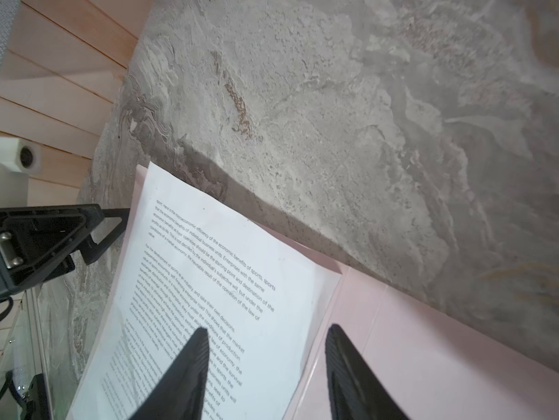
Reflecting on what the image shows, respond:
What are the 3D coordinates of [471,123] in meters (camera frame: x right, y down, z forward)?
(0.097, -0.041, 0.127)

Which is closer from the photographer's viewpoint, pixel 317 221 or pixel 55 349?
pixel 317 221

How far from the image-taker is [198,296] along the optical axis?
0.632 feet

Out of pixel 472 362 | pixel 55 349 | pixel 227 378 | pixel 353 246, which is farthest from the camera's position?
pixel 55 349

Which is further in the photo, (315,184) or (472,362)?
(315,184)

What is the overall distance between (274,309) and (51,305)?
47.2cm

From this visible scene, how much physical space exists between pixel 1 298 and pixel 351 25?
33.2cm

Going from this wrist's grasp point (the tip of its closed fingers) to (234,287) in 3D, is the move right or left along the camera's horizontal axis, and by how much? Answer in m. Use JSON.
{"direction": "left", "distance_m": 0.026}

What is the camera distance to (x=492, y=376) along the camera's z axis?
0.358 feet

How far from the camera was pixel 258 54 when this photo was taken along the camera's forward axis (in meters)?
0.213

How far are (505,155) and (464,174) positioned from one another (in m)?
0.016

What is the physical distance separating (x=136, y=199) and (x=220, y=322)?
160mm

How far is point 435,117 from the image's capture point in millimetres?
136

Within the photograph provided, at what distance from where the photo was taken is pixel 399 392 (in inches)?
4.85

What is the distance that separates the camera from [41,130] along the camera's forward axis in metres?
0.382

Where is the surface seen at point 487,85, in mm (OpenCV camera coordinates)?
(105, -59, 126)

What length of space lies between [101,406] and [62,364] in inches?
6.12

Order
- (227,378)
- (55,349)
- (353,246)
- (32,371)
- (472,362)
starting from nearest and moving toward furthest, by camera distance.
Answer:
(472,362) → (353,246) → (227,378) → (55,349) → (32,371)

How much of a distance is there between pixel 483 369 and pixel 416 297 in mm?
34

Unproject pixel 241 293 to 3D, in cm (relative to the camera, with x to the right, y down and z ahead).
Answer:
(-2.9, 5.8, 17.3)

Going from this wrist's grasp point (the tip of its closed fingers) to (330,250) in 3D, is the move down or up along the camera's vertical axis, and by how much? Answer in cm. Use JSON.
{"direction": "up", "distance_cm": 2.5}

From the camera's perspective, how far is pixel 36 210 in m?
0.182

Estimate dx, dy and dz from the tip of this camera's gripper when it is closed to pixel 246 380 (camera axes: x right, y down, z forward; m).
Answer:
(-0.015, 0.063, 0.070)

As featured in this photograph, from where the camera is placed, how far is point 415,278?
0.424 ft

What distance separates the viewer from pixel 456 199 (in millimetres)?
126

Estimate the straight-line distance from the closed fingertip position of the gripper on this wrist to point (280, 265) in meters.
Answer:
0.069

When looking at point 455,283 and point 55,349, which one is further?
point 55,349
